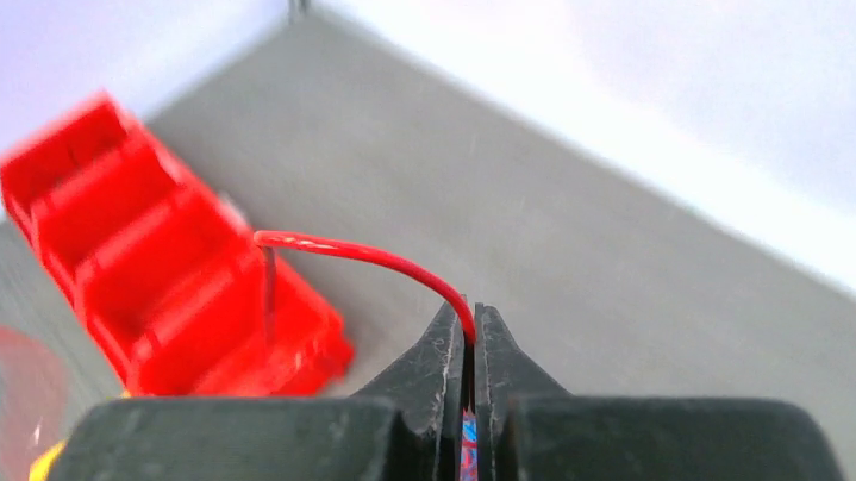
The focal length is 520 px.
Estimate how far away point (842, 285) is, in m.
0.483
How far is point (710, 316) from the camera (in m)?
0.482
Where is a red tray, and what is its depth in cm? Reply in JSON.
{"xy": [149, 256], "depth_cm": 52.4}
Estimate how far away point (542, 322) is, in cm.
49.8
